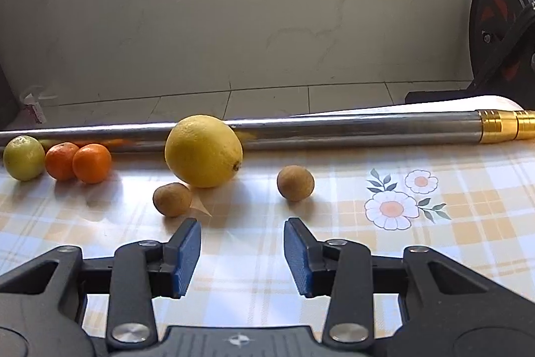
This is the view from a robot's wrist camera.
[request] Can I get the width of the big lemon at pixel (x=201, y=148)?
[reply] Approx. 5.5 centimeters
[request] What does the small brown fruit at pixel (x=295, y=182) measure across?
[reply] Approx. 2.6 centimeters
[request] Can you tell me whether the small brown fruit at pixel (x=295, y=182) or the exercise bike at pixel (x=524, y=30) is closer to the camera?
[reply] The small brown fruit
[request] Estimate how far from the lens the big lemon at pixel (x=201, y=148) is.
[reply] Approx. 25.8 centimeters
